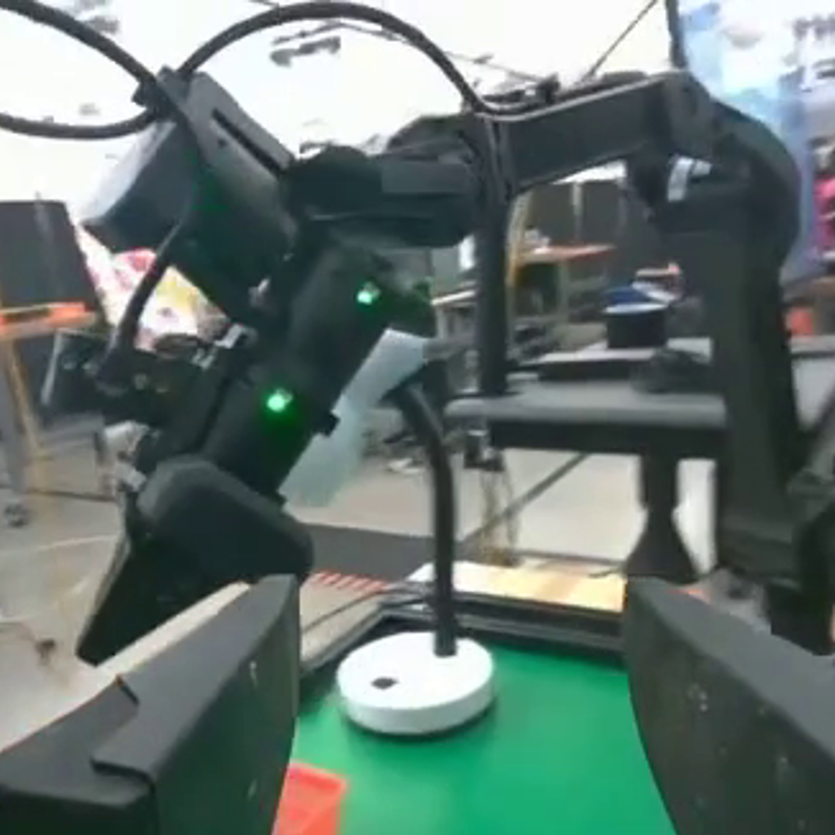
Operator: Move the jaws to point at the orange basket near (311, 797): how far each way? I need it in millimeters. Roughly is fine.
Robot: It needs 59 mm to the left and 308 mm down.
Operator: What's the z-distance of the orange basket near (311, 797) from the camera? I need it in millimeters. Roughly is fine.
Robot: About 508 mm.
